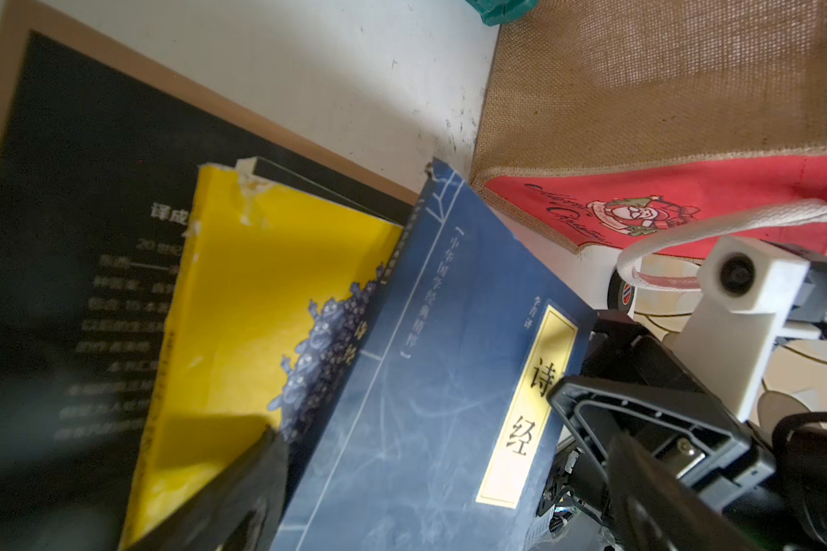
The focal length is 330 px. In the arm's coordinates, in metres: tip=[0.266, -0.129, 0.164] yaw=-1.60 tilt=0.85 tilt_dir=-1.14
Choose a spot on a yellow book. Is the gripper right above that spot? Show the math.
Yellow book: pixel (283, 257)
Going straight down, the gripper lands at: (390, 413)
Gap right in the image: about -0.031 m
Gap up in the image: about 0.054 m
Image right, in the arm's axes = (cos(yaw), sin(yaw)) = (cos(-1.60), sin(-1.60)) = (-0.029, -1.000)
Image up, in the arm's axes = (-sin(yaw), cos(yaw)) = (1.000, -0.029)
Move = gap right * image right + gap up * image up = -0.031 * (-0.029, -1.000) + 0.054 * (1.000, -0.029) = (0.055, 0.029) m
Goal = tip + move = (0.266, -0.129) + (0.055, 0.029) = (0.321, -0.100) m
Distance to move = sqrt(0.055^2 + 0.029^2) = 0.062 m
Lined up (within 0.02 m)? 0.062 >= 0.02, so no
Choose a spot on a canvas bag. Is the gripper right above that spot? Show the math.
Canvas bag: pixel (683, 101)
Going straight down, the gripper lands at: (390, 413)
Gap right in the image: about 0.212 m
Gap up in the image: about 0.137 m
Image right, in the arm's axes = (cos(yaw), sin(yaw)) = (cos(-1.60), sin(-1.60)) = (-0.029, -1.000)
Image up, in the arm's axes = (-sin(yaw), cos(yaw)) = (1.000, -0.029)
Move = gap right * image right + gap up * image up = 0.212 * (-0.029, -1.000) + 0.137 * (1.000, -0.029) = (0.131, -0.216) m
Goal = tip + move = (0.266, -0.129) + (0.131, -0.216) = (0.397, -0.345) m
Distance to move = sqrt(0.131^2 + (-0.216)^2) = 0.253 m
Lined up (within 0.02 m)? 0.253 >= 0.02, so no
